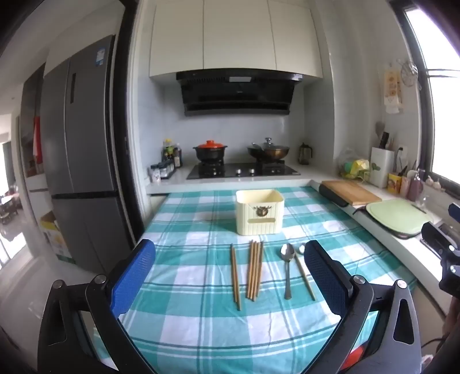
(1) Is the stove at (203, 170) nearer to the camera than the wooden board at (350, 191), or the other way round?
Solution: wooden board
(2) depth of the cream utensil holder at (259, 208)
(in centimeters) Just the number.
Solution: 57.5
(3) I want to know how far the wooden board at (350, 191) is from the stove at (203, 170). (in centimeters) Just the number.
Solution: 93.6
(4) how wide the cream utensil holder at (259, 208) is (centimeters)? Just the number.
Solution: 16.3
